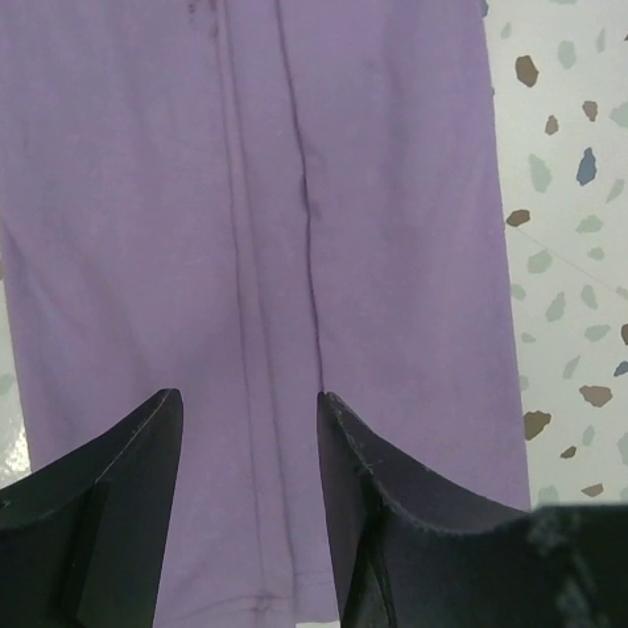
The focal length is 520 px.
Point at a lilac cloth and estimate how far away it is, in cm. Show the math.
Position in the image: (246, 185)
Endpoints: (10, 321), (507, 275)
Apparent size = √((507 − 10)² + (321 − 275)²) = 499 px
Physical size ≈ 24.7 cm
Depth = focal length × physical size ÷ apparent size = 520 × 24.7 ÷ 499 = 25.7 cm
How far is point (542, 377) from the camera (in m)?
0.28
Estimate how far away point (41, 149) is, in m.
0.23
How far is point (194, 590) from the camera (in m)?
0.26
